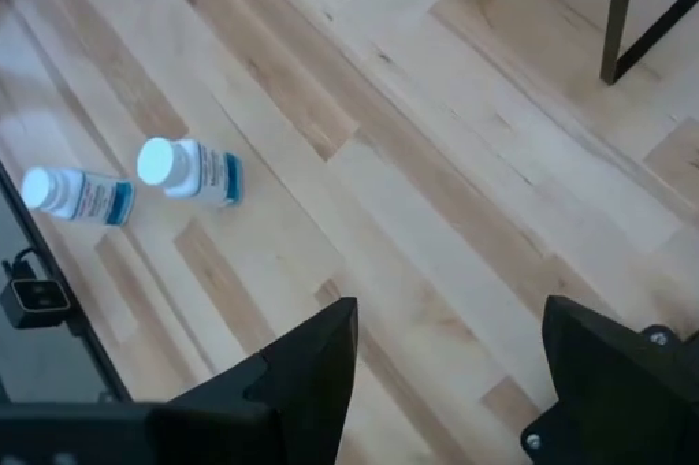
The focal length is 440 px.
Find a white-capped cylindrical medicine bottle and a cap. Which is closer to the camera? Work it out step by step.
White-capped cylindrical medicine bottle: at (80, 196), depth ~ 42.2 cm
Cap: at (162, 160), depth ~ 35.5 cm
Depths: 35.5 < 42.2
Answer: cap
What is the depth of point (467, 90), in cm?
36.2
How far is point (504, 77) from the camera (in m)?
0.352
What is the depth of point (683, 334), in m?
0.296
